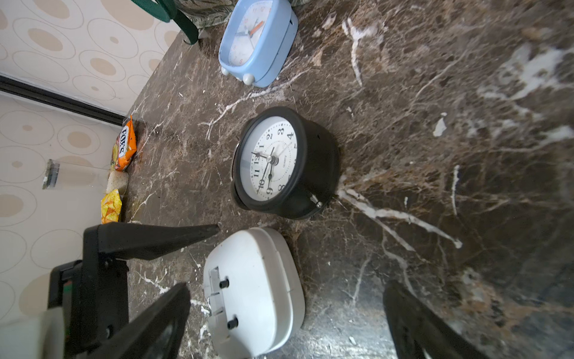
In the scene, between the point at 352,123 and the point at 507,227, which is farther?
the point at 352,123

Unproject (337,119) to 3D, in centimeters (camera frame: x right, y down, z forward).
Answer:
(4.6, -4.8, 17.9)

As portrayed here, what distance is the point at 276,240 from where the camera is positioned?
17.8 cm

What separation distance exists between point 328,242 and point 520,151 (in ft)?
0.407

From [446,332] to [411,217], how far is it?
0.079m

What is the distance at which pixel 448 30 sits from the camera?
0.445 feet

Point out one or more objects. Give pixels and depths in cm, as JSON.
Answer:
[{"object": "blue alarm clock", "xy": [257, 41], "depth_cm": 21.8}]

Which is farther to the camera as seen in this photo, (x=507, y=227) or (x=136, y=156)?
(x=136, y=156)

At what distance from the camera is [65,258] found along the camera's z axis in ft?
1.938

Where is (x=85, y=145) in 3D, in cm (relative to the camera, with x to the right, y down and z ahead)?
(-70.1, -10.5, 70.2)

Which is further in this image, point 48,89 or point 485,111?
point 48,89

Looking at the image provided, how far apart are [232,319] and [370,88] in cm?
21.1

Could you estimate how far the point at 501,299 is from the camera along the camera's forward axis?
0.103 m

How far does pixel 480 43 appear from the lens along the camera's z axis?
4.86 inches

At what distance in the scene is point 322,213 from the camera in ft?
0.569

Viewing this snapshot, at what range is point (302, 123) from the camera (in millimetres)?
143

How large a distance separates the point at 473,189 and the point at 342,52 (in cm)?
14.6

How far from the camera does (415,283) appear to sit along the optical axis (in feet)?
0.413
